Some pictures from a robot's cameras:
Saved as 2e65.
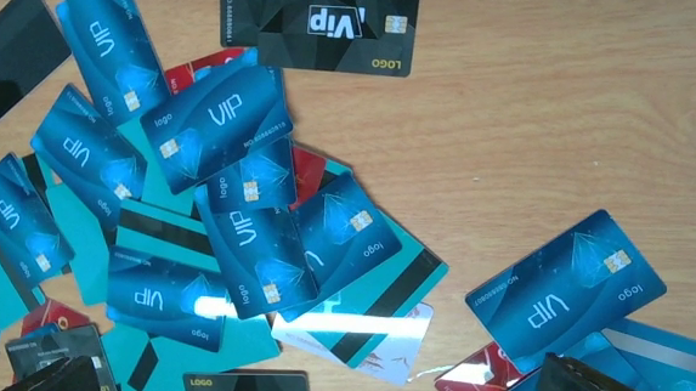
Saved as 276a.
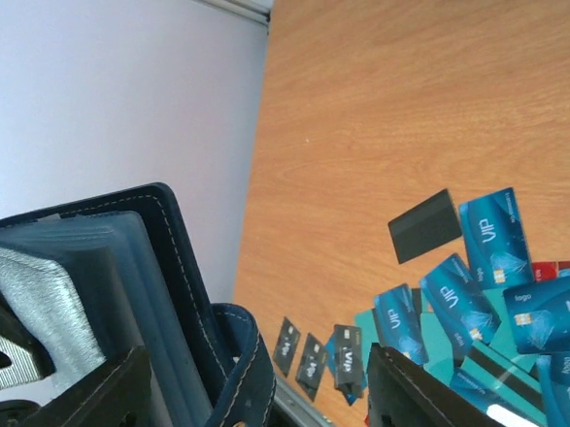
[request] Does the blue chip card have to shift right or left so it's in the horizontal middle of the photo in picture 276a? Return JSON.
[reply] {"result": "left"}
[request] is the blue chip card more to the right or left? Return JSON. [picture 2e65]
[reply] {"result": "right"}
